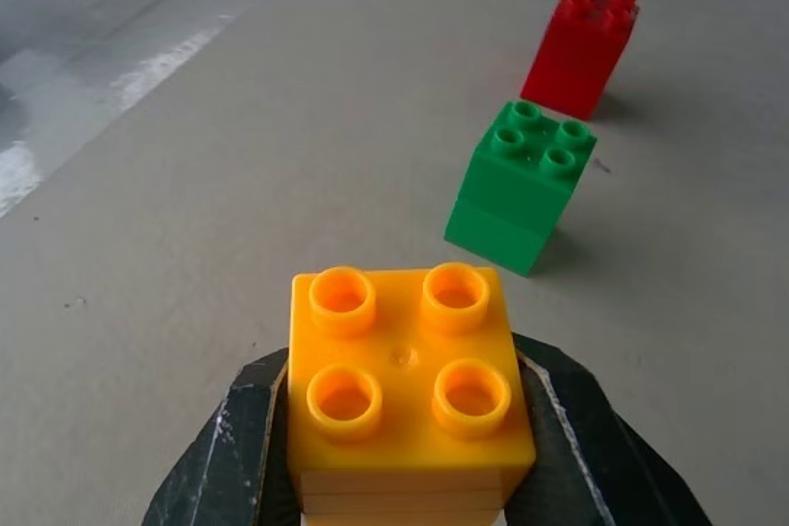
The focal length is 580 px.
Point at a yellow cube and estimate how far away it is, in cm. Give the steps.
Location: (406, 397)
Endpoints: (290, 407), (524, 398)
Size in the image = sqrt((524 - 290)^2 + (407 - 398)^2) = 234 px
True size ≈ 3.2 cm
Distance from the camera = focal length * true size / size in the image = 580 * 3.2 / 234 = 7.9 cm
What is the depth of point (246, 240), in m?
0.186
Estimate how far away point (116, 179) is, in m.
0.197
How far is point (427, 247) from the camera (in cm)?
18.9
